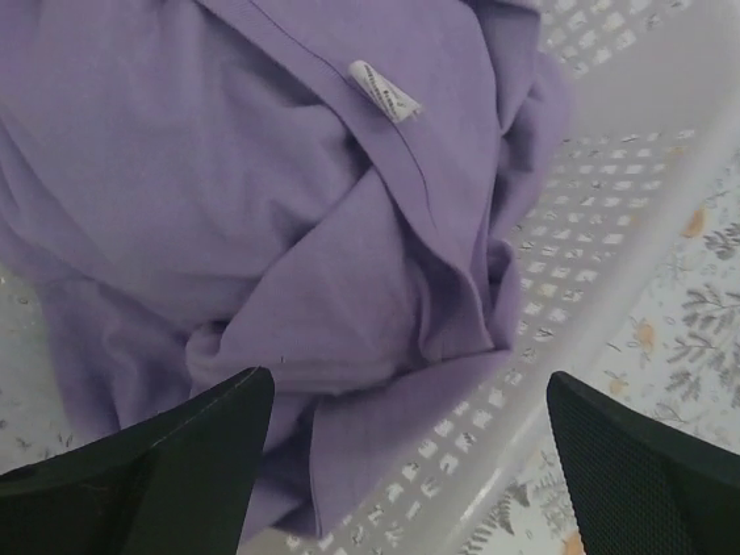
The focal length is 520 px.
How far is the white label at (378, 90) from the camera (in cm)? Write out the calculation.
True size ≈ 2.6 cm
Edges: (350, 68), (410, 116)
Apparent size = √((410 - 350)² + (116 - 68)²) = 77 px
Depth = focal length × true size / apparent size = 520 × 2.6 / 77 = 17.6 cm
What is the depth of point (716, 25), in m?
0.22
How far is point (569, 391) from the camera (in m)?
0.13
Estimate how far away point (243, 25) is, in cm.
16.6
